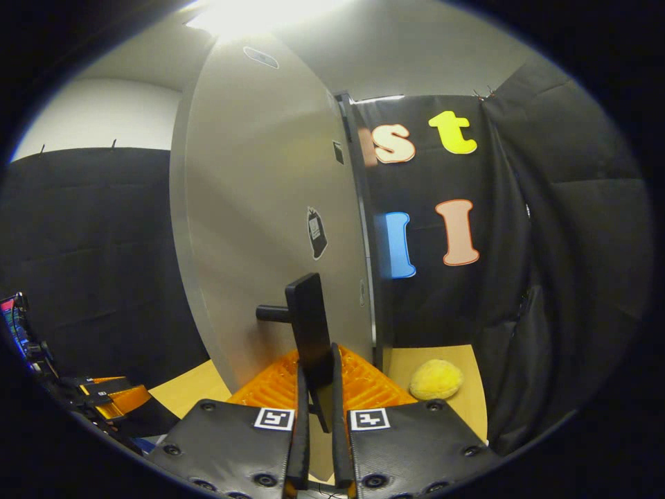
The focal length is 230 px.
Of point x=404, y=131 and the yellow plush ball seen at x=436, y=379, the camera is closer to the yellow plush ball seen at x=436, y=379.
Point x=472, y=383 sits 496mm from the camera.
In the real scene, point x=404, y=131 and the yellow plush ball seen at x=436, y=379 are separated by 1095mm, point to point.
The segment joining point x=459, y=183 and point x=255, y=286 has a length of 973mm.
